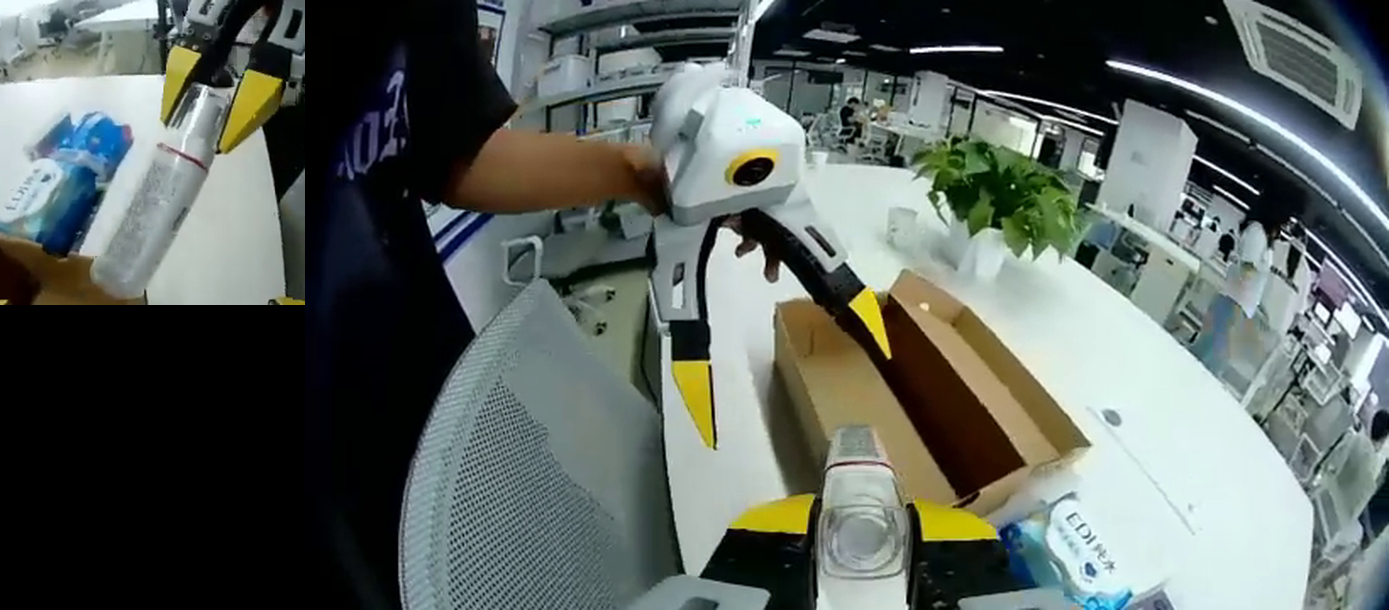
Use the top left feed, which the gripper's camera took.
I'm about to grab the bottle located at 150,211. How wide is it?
approximately 2.7 cm

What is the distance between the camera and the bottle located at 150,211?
approximately 13.9 cm

